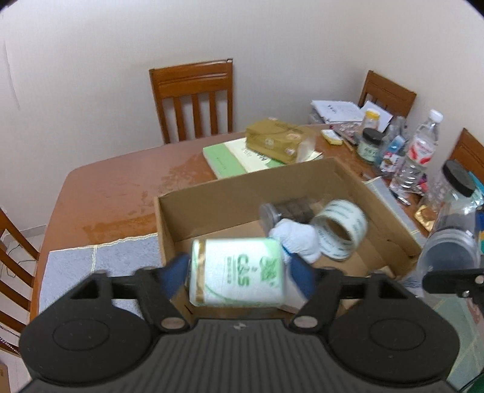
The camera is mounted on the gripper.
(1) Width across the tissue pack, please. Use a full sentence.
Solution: The tissue pack is approximately 5.8 centimeters in width.
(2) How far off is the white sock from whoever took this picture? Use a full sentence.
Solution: In this image, the depth of the white sock is roughly 29.6 centimeters.
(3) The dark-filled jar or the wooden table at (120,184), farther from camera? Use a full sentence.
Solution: Between the dark-filled jar and the wooden table, the object deeper in the scene is the wooden table.
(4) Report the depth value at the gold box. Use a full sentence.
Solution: From where the picture was taken, the gold box is about 44.0 centimeters away.
